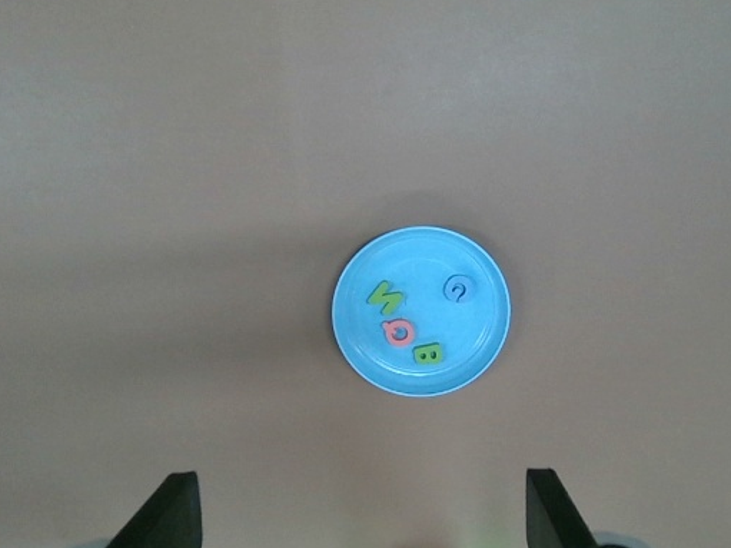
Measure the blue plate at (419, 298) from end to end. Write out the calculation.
Real span: about 19.9 cm
Opposite edges: (332, 311), (509, 311)
Span in the image = 509 - 332 = 177 px
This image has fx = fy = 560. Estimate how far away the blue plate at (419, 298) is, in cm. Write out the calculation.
Distance from the camera = focal length * real span / span in the image = 560 * 19.9 / 177 = 63.0 cm
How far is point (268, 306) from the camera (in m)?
0.64
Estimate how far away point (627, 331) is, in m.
0.65
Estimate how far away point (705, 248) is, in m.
0.63
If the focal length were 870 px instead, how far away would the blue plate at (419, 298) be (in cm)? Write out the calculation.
Distance from the camera = focal length * real span / span in the image = 870 * 19.9 / 177 = 97.8 cm
